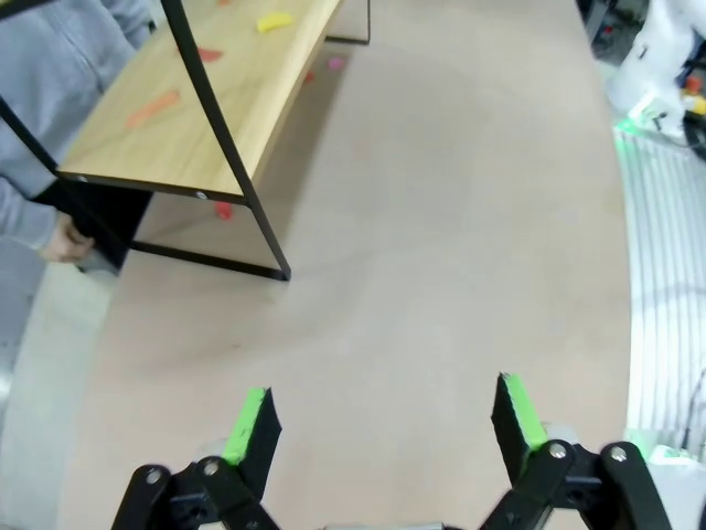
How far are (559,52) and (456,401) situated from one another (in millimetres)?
602

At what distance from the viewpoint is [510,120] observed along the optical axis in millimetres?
493

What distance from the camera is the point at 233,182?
0.870ft

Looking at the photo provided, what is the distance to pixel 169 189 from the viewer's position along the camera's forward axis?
0.273 meters

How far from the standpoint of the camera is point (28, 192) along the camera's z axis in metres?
0.456

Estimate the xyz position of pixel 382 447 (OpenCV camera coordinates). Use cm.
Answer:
(2.6, 16.4, 34.8)

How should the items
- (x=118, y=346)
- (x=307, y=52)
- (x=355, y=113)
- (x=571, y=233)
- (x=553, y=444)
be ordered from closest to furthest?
(x=553, y=444) < (x=307, y=52) < (x=118, y=346) < (x=571, y=233) < (x=355, y=113)

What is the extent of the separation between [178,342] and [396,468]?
25.2cm

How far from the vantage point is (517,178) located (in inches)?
17.99

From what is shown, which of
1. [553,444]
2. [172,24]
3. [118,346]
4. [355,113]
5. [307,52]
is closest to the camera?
[553,444]

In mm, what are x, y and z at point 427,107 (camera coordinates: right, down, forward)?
(98, -218, 499)

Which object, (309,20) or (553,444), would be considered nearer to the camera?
(553,444)

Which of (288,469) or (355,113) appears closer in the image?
(288,469)

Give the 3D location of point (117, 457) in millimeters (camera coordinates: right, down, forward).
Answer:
(-248, 196, 337)

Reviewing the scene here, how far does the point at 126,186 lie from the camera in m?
0.279

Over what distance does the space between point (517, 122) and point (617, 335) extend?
307 millimetres

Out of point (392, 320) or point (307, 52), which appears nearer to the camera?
point (307, 52)

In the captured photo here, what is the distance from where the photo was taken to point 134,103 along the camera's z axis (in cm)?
30.5

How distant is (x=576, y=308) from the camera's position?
395 millimetres

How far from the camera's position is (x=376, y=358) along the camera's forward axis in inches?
14.97

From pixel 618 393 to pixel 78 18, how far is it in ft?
2.730

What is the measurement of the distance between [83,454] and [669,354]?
836mm

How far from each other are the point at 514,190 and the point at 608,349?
0.217 metres
